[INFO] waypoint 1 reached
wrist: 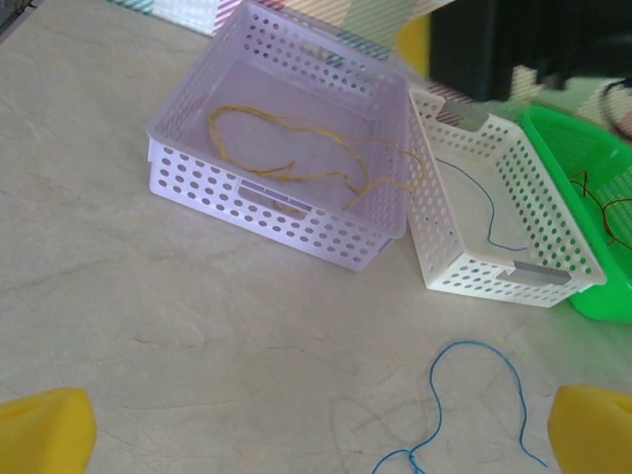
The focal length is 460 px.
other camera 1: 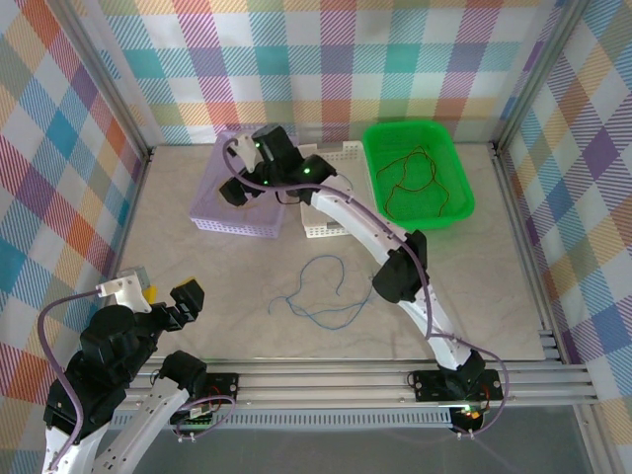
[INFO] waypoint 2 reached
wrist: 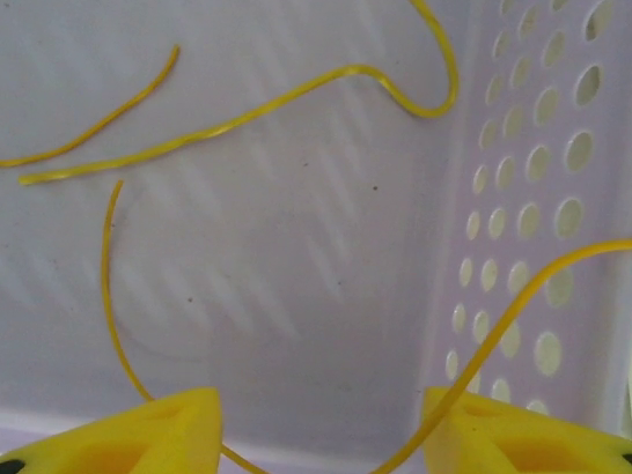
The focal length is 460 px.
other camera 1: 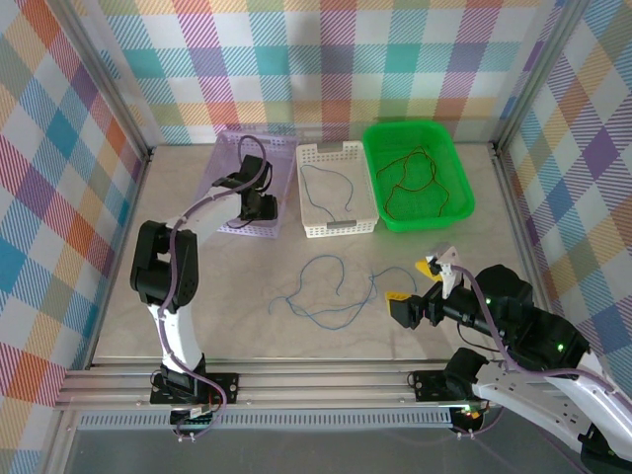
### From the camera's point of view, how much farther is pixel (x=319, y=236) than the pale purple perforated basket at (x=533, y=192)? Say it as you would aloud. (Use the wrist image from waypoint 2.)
Forty-nine millimetres.

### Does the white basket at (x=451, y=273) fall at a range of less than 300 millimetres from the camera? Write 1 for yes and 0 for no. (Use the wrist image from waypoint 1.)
0

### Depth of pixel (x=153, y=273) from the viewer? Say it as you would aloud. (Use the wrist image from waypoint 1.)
Four hundred two millimetres.

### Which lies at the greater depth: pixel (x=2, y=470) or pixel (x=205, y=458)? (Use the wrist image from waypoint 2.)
Pixel (x=205, y=458).

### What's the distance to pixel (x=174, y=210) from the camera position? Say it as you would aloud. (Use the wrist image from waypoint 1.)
Four hundred fifty-three millimetres.

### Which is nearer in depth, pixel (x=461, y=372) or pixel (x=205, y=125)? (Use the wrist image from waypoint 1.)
Pixel (x=461, y=372).

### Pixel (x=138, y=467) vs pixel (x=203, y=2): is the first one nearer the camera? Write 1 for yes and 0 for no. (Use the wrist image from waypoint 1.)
1

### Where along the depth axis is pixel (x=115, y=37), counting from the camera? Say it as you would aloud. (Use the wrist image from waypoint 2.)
One hundred fifty-six millimetres.

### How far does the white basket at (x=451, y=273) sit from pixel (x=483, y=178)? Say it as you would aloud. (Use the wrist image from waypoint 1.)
Two hundred eighty-three millimetres.

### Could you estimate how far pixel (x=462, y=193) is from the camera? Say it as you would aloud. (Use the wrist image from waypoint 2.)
One hundred fifty-three millimetres.

